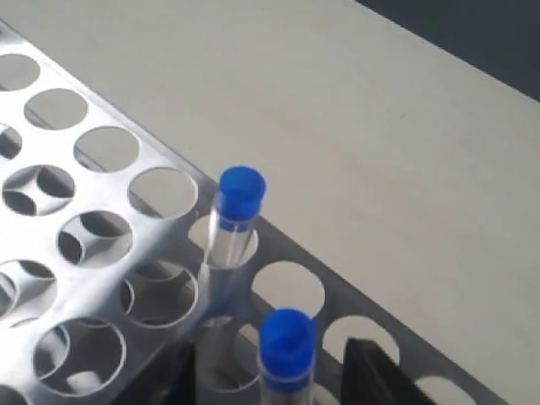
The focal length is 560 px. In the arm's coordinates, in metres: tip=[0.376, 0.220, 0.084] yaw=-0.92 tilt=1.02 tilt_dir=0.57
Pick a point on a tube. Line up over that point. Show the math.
Tube: at (287, 355)
Going straight down, the gripper lands at: (271, 379)
Offset right in the picture ≈ 0.003 m
Offset up in the picture ≈ 0.002 m
Picture right, in the arm's axes = (cos(yaw), sin(yaw)) = (cos(-0.92), sin(-0.92)) = (0.606, -0.796)
Picture up, in the arm's axes = (-sin(yaw), cos(yaw)) = (0.796, 0.606)
Move = offset right × picture right + offset up × picture up = 0.003 × (0.606, -0.796) + 0.002 × (0.796, 0.606) = (0.003, -0.001) m
Target = tip + move = (0.376, 0.220) + (0.003, -0.001) = (0.379, 0.219) m
Distance to move = √(0.003² + (-0.001)²) = 0.003 m
Already lined up (within 0.02 m)? 0.003 < 0.02, so yes
